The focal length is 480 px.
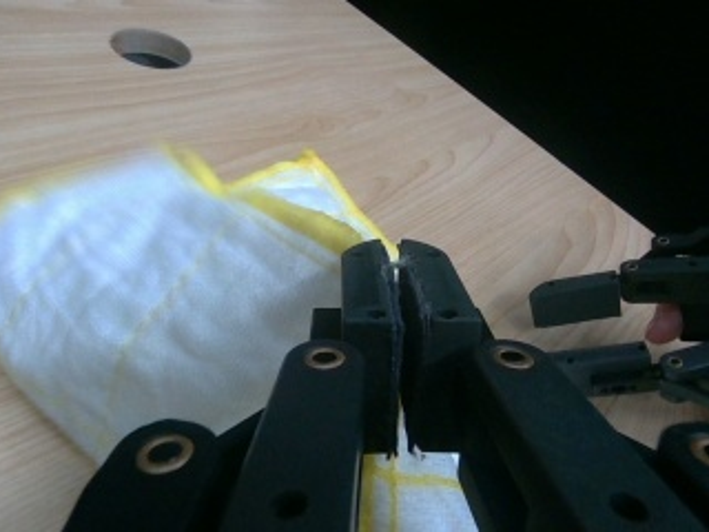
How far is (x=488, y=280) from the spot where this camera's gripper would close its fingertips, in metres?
0.18

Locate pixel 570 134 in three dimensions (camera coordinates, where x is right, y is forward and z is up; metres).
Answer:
(0.240, 0.537, 0.147)

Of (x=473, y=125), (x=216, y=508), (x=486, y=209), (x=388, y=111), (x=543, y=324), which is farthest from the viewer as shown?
(x=473, y=125)

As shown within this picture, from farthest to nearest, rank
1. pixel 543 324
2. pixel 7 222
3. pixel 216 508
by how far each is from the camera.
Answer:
pixel 543 324
pixel 7 222
pixel 216 508

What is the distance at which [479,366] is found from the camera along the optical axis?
7.1 centimetres

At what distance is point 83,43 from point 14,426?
0.802 feet

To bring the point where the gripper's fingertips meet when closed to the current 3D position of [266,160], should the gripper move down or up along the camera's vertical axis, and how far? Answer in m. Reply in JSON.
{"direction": "up", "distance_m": 0.063}

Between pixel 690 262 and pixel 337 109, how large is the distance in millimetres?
234

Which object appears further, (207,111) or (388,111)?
(388,111)

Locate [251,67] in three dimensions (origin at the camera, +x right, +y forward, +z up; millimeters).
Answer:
(-74, 341, 142)

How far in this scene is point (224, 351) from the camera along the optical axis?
16.2 centimetres

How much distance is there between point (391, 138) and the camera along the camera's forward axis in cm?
34.1

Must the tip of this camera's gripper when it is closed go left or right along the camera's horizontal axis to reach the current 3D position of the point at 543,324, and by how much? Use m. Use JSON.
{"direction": "right", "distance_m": 0.086}

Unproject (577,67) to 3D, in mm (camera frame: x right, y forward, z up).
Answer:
(232, 503, 207)

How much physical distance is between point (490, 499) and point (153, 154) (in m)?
0.23

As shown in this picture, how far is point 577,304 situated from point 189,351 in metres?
0.18

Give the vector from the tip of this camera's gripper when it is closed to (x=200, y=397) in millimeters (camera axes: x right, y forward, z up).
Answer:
(-56, 38, -39)

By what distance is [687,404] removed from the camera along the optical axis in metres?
0.26

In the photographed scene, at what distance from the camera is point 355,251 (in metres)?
0.11

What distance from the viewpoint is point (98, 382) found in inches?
5.67

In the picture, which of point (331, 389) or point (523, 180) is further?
point (523, 180)

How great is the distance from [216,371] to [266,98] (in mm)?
220

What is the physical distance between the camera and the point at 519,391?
6.5cm

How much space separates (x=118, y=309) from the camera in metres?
0.16

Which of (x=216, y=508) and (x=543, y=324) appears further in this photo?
(x=543, y=324)

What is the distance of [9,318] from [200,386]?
0.07 metres

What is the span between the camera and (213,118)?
0.940 ft
